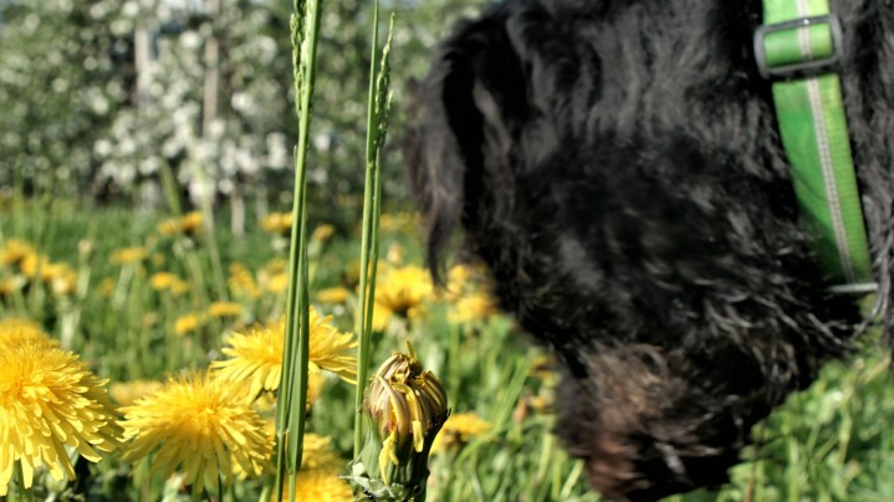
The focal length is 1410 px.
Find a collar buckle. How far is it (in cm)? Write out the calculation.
Pixel: (798, 47)
Edge pixels: (752, 56), (843, 37)
Apparent size = √((843 - 752)² + (56 - 37)²) = 93 px
Actual size ≈ 3.5 cm
Distance from the camera = focal length · actual size / apparent size = 1410 · 3.5 / 93 = 53.1 cm
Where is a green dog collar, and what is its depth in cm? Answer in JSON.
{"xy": [811, 81], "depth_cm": 52.8}
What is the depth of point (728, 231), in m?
0.56
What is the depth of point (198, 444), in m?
0.34
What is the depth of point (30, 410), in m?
0.32
